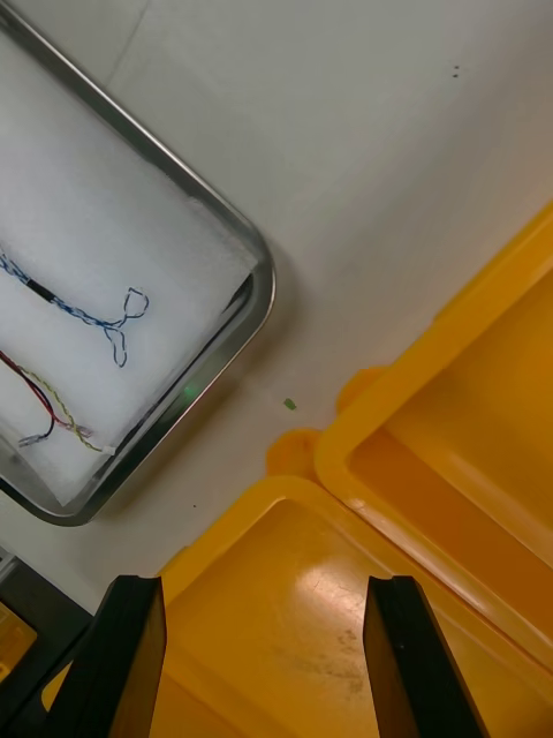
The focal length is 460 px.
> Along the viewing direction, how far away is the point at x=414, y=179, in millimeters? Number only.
225
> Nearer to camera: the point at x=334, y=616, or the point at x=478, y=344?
point at x=478, y=344
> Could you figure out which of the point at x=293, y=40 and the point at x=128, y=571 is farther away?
point at x=128, y=571
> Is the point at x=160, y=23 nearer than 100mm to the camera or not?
no
